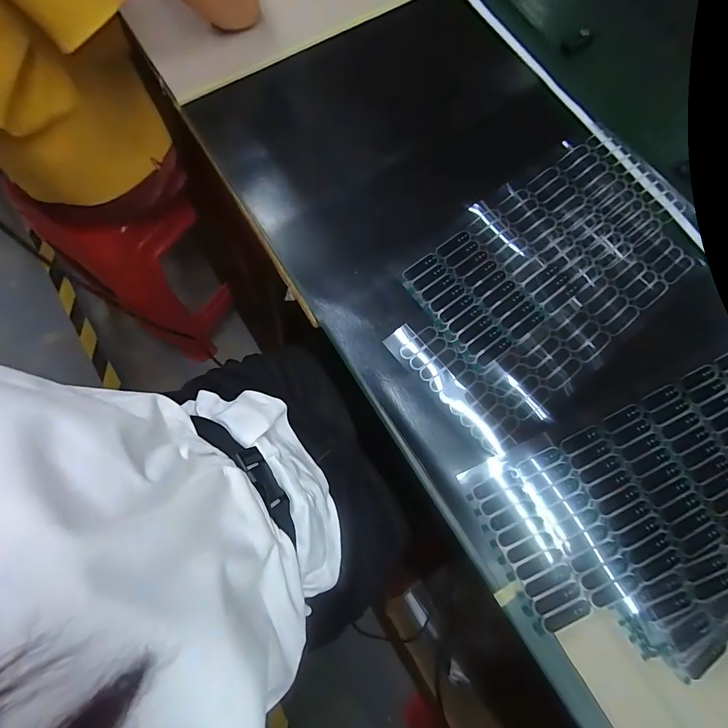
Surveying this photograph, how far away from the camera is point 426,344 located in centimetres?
33.8

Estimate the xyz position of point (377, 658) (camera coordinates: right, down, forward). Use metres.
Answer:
(0.045, 0.956, 1.211)

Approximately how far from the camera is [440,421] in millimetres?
324

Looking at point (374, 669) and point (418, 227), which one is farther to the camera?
point (374, 669)

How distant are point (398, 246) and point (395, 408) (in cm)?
15.8

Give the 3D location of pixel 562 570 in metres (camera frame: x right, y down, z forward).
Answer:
(0.154, 0.160, 0.289)

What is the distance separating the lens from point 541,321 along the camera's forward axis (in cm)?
34.7

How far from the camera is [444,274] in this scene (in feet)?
1.169

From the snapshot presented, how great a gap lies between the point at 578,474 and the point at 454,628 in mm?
654

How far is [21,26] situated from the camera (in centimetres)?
35.4

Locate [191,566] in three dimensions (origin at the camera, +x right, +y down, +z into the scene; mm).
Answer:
(-81, 95, 175)

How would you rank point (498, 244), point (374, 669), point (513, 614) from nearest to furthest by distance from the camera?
point (513, 614) → point (498, 244) → point (374, 669)

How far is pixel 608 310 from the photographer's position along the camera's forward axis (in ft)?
1.166

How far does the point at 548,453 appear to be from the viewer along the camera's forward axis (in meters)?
0.312

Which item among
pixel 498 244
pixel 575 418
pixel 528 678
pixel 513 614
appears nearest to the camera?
pixel 513 614

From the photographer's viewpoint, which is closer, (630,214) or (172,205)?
(630,214)

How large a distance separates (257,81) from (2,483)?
0.467 metres

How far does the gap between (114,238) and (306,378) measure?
1.755 feet

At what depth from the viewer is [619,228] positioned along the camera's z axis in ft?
1.230

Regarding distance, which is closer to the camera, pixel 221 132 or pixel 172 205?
pixel 221 132

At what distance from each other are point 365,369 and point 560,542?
209 millimetres

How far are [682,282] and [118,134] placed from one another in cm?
68.3

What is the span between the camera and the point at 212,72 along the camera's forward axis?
411mm
